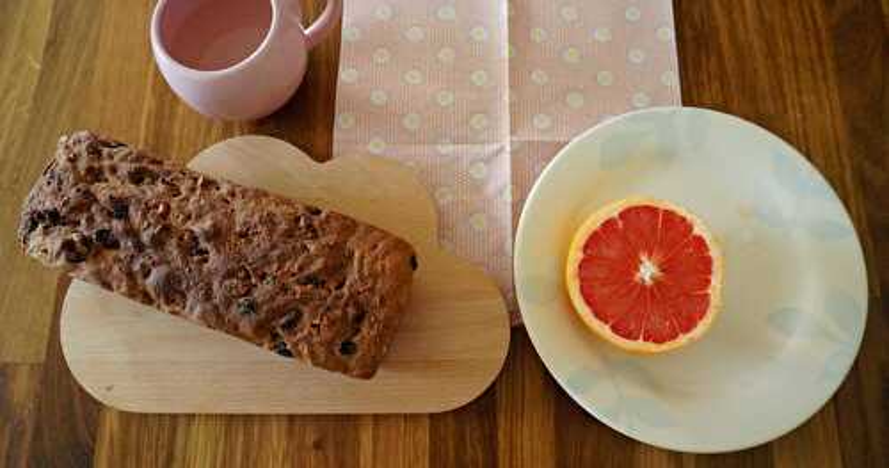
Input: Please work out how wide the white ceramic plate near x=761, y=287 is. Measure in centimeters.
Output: Roughly 24.6cm.
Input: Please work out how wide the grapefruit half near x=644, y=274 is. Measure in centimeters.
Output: Roughly 10.7cm.
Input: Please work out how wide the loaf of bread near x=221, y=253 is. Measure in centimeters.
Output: Roughly 8.9cm.
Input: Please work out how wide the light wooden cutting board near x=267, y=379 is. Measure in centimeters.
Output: Roughly 19.0cm.
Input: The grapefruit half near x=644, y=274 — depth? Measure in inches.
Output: Roughly 22.5in.
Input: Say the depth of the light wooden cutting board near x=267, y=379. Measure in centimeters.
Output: Roughly 59.6cm.
